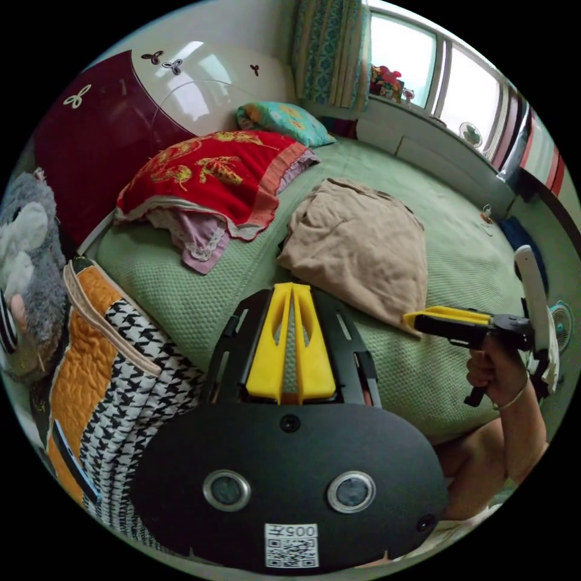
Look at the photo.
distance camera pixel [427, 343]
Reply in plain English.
About 0.295 m from the camera.
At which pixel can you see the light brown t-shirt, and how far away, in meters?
[357, 248], 0.332 m
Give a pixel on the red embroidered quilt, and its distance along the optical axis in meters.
[211, 169], 0.332 m
